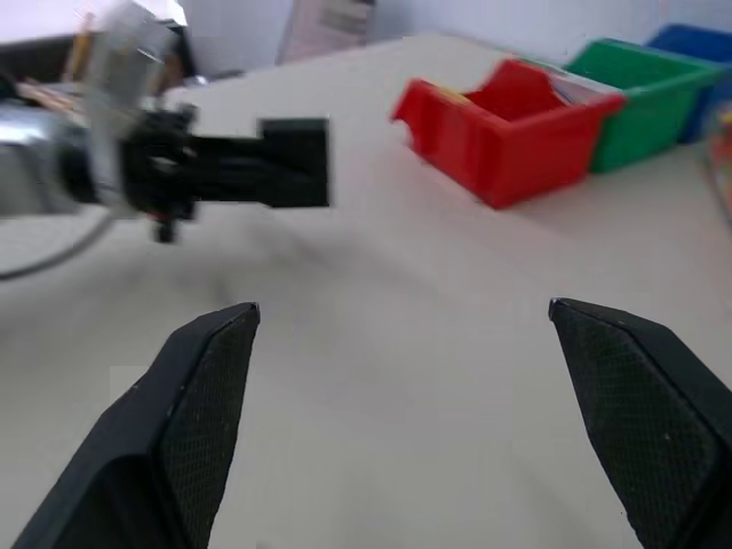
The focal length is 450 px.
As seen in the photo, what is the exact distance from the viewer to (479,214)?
36.8 cm

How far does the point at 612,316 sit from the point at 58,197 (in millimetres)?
296

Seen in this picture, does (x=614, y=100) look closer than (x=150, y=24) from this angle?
No

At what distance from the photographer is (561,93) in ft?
1.332

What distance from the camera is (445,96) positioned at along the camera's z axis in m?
0.376

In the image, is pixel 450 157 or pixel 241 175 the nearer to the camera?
pixel 241 175

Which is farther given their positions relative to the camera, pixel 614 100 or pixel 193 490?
pixel 614 100

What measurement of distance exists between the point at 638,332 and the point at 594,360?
0.013m

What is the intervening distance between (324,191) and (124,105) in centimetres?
12.1

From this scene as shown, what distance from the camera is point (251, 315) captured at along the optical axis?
0.097 m

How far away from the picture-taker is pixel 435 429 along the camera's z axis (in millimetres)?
216

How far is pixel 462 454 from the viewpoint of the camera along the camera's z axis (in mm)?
205

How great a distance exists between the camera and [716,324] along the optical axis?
10.31 inches

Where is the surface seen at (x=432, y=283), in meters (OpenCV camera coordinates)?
(0.049, 0.006, 0.301)

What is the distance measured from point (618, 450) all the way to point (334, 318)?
20.8 cm

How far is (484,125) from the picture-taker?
34.2cm

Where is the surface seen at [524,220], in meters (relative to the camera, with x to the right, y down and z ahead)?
(0.132, -0.043, 0.361)

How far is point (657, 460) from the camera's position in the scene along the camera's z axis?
0.068 m

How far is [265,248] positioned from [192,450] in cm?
26.6

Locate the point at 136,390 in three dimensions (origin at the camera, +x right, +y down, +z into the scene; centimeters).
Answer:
(-3.2, 1.7, 6.5)

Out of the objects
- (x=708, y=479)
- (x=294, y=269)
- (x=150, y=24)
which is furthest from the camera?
(x=294, y=269)

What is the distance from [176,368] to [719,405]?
7.7 centimetres

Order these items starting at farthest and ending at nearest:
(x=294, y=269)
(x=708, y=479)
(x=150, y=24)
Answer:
(x=294, y=269) → (x=150, y=24) → (x=708, y=479)
